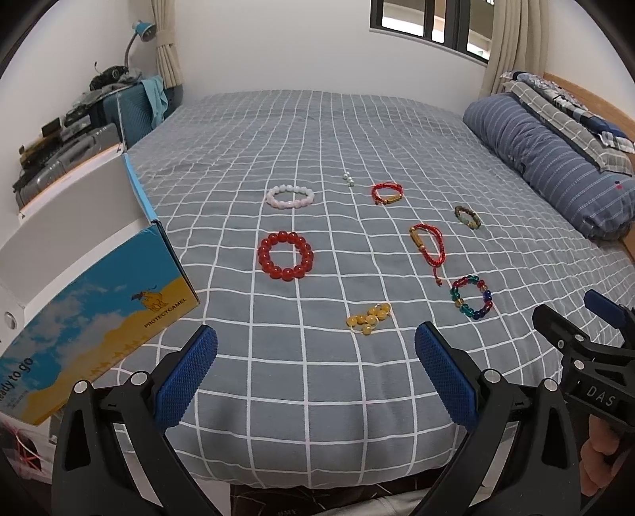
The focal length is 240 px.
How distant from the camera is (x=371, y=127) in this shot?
0.781 metres

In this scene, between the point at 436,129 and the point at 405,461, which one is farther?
the point at 436,129

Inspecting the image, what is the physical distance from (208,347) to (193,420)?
0.428ft

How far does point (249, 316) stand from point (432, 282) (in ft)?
0.715

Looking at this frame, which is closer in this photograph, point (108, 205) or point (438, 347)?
point (438, 347)

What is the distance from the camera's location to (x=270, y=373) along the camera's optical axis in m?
0.195

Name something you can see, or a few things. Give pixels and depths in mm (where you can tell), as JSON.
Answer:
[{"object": "red bead bracelet", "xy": [285, 255]}, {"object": "bed", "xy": [318, 377], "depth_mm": 194}]

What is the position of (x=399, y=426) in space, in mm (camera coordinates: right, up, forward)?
(73, -143, 167)

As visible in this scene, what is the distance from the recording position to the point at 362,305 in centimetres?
25.4

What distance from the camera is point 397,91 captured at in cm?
98.2

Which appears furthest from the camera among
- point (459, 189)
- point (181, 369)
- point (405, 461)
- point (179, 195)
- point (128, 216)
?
point (459, 189)

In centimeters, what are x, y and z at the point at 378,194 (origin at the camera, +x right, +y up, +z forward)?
(11.2, 11.9, 41.5)

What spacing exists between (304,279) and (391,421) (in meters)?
0.175

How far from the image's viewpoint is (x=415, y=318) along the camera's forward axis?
0.244m

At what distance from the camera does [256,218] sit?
34.4 centimetres

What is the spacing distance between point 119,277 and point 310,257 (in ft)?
0.686

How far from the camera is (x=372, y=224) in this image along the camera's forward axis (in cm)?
34.8

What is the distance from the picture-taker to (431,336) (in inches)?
3.69
